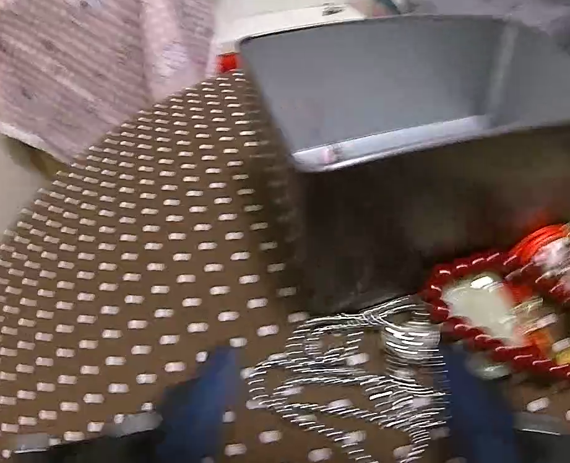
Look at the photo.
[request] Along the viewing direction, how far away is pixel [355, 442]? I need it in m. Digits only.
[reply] 0.101
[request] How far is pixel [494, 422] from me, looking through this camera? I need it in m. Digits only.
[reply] 0.073
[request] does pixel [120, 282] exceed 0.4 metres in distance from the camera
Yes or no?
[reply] no
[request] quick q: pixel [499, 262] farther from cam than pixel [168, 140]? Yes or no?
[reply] no
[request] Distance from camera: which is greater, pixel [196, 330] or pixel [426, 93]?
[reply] pixel [426, 93]
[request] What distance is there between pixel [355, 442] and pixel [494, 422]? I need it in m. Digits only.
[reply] 0.044
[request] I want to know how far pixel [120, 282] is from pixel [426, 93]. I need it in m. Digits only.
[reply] 0.173
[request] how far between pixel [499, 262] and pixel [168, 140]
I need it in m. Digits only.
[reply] 0.188
